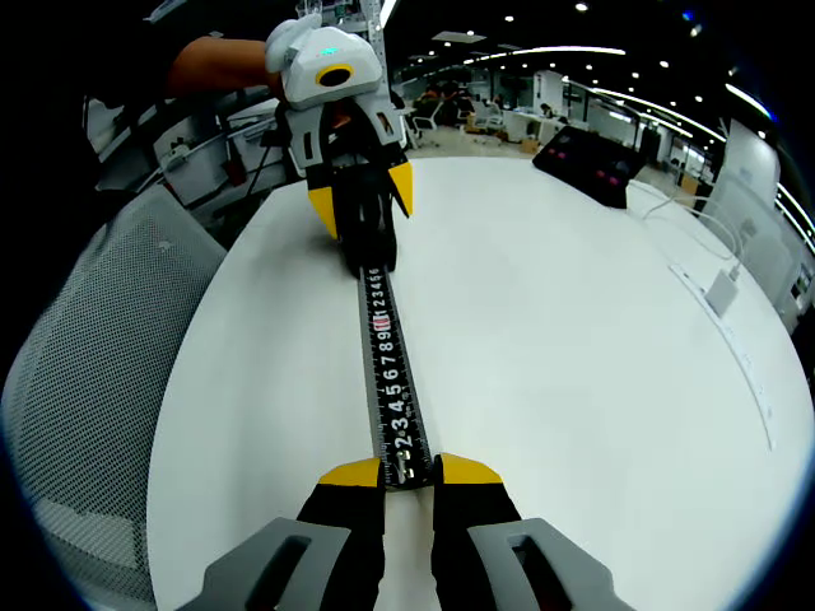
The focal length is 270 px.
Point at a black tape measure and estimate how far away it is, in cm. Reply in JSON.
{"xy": [397, 425], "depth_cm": 12.7}
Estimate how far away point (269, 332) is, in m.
0.189
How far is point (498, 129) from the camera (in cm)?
339.1
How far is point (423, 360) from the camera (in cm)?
16.4
